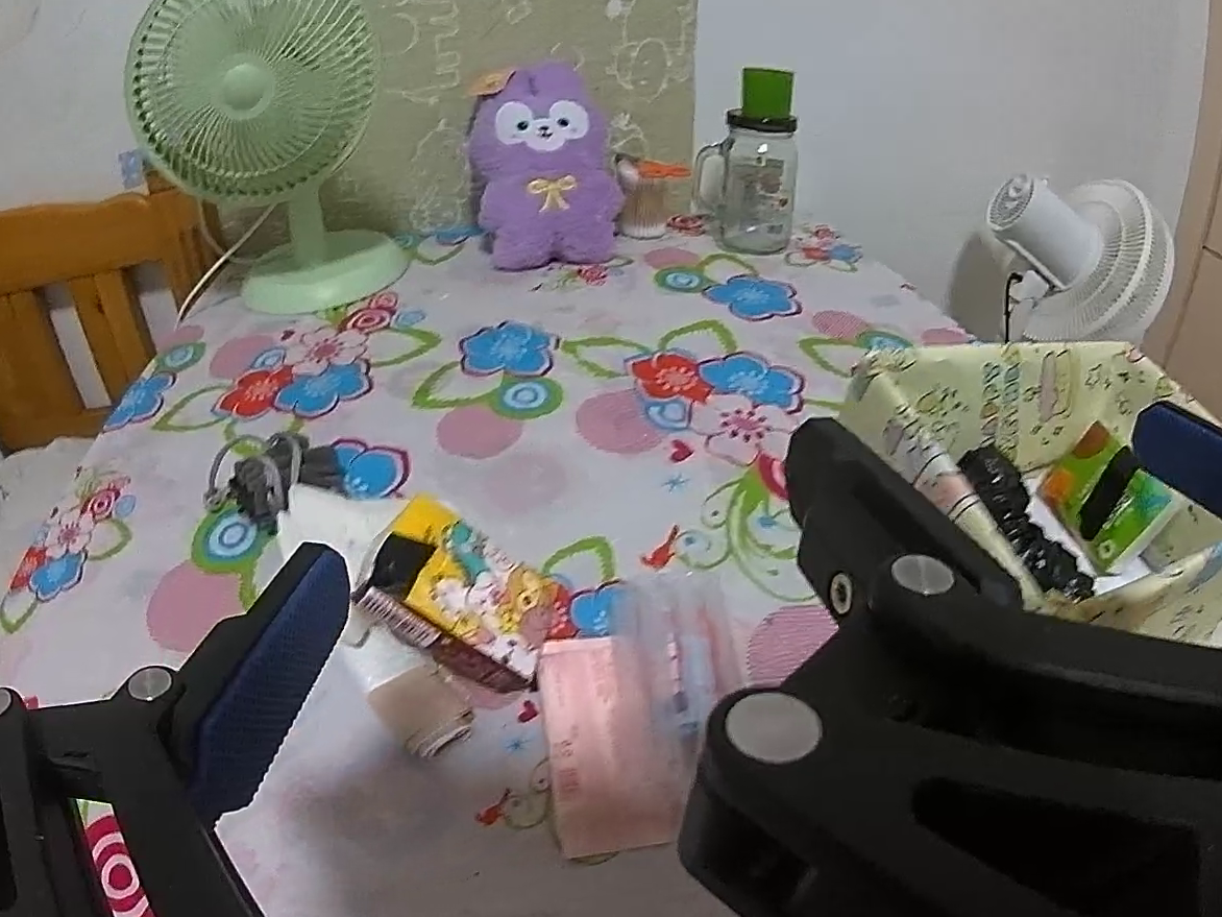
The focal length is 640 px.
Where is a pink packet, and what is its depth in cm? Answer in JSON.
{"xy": [616, 795], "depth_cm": 19.1}
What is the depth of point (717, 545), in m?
0.304
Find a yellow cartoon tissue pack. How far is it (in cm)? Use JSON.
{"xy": [437, 587], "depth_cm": 22.4}
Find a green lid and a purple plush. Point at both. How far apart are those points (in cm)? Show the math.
Green lid: pixel (766, 89), depth ≈ 56.2 cm
Purple plush: pixel (541, 130), depth ≈ 58.5 cm
Difference across the image ≈ 22.0 cm
Depth difference = 58.5 − 56.2 = 2.3 cm
Straight-line distance = √(difference across the image² + depth difference²) = √(22.0² + 2.3²) = 22.1 cm
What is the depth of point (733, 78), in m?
0.683
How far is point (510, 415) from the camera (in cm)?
39.9
